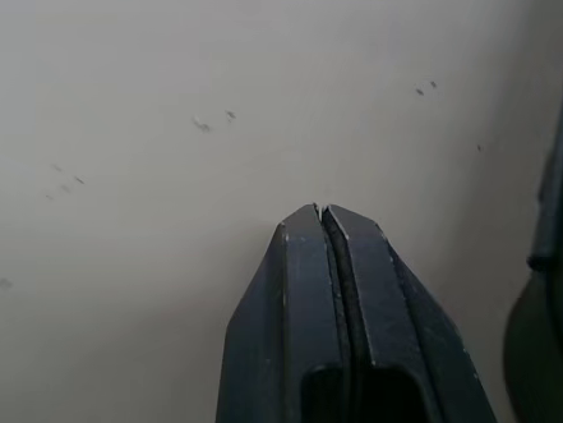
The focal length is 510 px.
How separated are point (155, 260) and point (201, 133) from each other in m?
0.036

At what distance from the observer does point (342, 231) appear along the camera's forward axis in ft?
0.259

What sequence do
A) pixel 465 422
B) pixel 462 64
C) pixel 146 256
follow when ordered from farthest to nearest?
pixel 462 64, pixel 146 256, pixel 465 422

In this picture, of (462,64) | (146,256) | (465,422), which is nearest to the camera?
(465,422)

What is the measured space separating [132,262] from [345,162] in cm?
5.5

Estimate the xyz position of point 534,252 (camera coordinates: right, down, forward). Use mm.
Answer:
(41, 7, 81)

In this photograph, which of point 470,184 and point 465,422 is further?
point 470,184

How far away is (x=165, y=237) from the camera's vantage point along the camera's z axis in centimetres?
10.6

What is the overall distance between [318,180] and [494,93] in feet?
0.195

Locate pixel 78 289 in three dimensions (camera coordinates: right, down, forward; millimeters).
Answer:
(-40, 15, 99)

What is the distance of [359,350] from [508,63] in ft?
0.381

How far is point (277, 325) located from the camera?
0.066 meters

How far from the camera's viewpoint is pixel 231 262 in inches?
4.03

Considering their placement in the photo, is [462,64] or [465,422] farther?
[462,64]

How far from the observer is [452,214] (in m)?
0.114

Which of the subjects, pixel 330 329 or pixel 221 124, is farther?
pixel 221 124

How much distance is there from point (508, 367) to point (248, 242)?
0.054m

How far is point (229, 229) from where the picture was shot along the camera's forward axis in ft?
0.353

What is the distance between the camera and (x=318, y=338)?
0.063 metres

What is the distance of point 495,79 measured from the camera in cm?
14.1

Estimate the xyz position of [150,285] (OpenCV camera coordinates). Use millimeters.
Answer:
(-26, 15, 99)

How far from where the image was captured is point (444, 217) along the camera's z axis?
113mm
